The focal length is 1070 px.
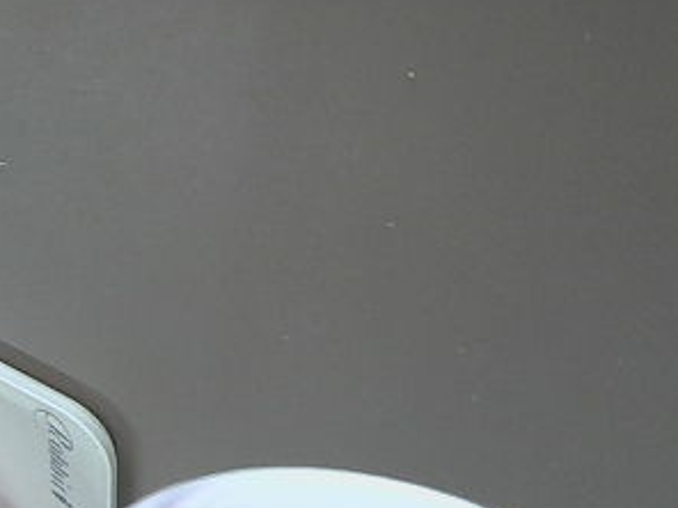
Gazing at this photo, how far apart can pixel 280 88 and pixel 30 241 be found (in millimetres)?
194

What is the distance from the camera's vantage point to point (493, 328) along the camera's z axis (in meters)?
0.432

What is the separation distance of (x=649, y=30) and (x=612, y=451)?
18.6cm

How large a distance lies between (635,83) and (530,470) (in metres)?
0.194

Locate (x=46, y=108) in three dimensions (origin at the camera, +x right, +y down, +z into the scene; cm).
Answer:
(-13.1, -6.5, 46.4)

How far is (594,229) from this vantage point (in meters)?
0.384

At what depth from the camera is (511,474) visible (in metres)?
0.480

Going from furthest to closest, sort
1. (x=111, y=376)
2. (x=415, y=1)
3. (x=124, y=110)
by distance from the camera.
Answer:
(x=111, y=376) → (x=124, y=110) → (x=415, y=1)

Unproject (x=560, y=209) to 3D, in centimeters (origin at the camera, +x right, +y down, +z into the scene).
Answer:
(7.7, -1.6, 38.5)

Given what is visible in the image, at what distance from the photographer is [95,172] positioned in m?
0.477

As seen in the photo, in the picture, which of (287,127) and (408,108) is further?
(287,127)

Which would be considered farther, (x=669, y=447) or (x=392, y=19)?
(x=669, y=447)

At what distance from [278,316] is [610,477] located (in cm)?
15.1

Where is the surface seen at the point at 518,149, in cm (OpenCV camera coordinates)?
(6.2, -3.6, 37.6)

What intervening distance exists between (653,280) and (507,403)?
95 mm

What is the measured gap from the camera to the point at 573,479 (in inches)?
18.33

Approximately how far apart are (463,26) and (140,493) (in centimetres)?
38.1

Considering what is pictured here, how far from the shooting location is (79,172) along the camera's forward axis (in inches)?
18.97

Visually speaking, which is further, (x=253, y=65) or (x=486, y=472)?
(x=486, y=472)

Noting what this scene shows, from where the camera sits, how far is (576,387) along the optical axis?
434 millimetres

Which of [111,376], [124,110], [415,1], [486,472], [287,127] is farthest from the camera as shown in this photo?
[111,376]

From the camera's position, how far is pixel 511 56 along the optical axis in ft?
1.162

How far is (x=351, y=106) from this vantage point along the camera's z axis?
0.393m
